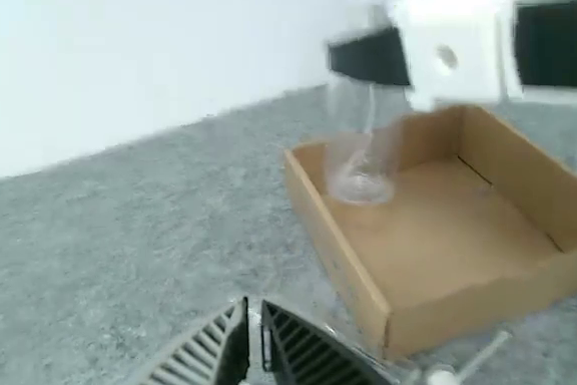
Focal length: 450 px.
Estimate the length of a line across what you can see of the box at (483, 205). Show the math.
True span: about 17.3 cm
Edge pixels: (322, 262), (573, 174)
Span in pixels = sqrt((573 - 322)^2 + (262 - 174)^2) = 266 px
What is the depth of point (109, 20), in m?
0.406
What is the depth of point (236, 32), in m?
0.451
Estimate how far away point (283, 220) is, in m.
0.356
